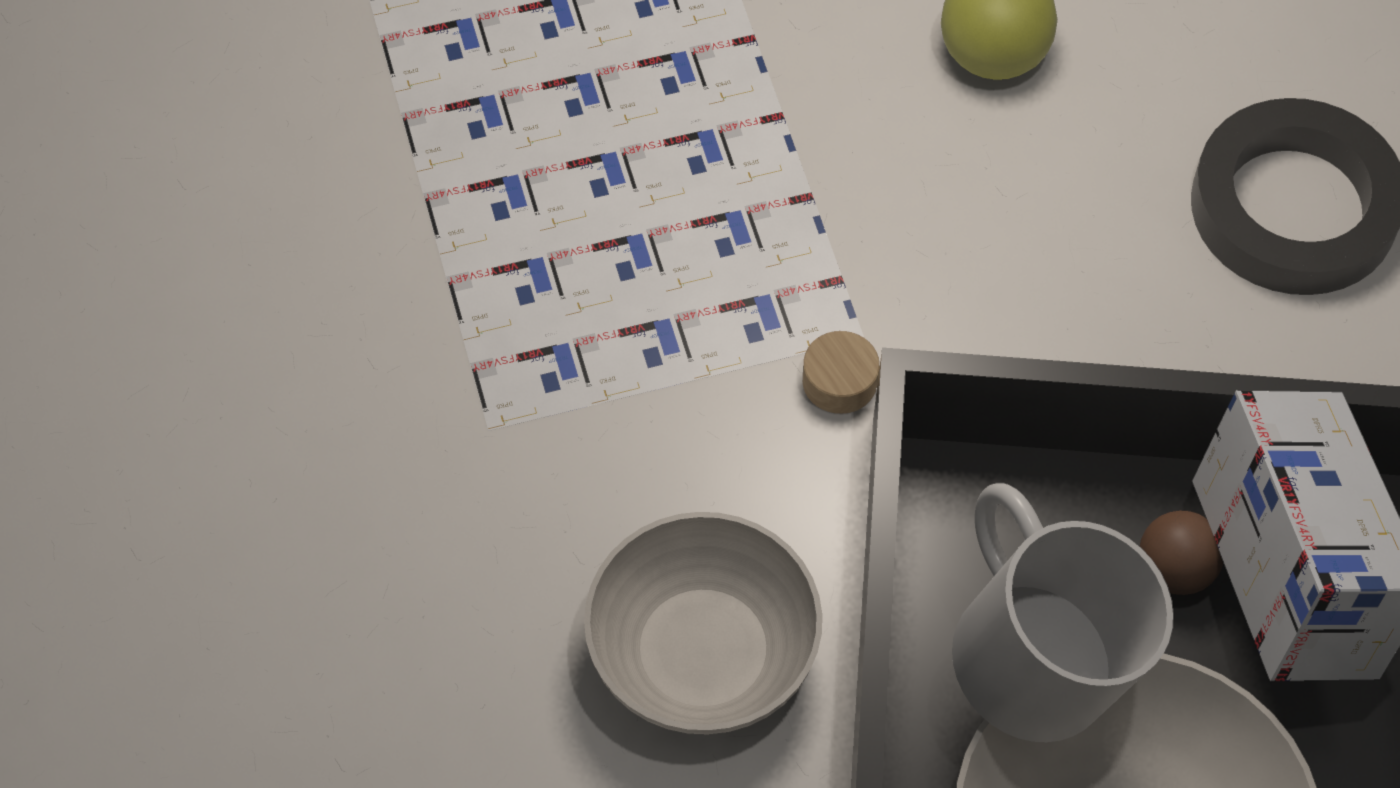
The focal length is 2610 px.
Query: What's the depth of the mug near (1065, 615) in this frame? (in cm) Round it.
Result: Relative to the camera, the mug near (1065, 615) sits at a depth of 128 centimeters.
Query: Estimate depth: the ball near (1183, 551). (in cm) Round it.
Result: Measured from the camera, the ball near (1183, 551) is 131 centimeters away.
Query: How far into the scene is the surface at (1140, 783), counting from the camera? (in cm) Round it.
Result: Looking through the camera, the surface at (1140, 783) is about 129 centimeters away.
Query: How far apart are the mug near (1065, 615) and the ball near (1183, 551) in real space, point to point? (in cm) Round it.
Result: The mug near (1065, 615) and the ball near (1183, 551) sit about 8 centimeters from each other.
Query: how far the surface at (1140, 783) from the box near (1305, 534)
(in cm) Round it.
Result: The surface at (1140, 783) and the box near (1305, 534) sit about 15 centimeters from each other.
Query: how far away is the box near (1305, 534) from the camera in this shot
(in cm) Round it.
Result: The box near (1305, 534) is at a depth of 123 centimeters.
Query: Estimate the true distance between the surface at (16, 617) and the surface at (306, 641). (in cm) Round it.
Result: From the surface at (16, 617) to the surface at (306, 641) it is 15 centimeters.
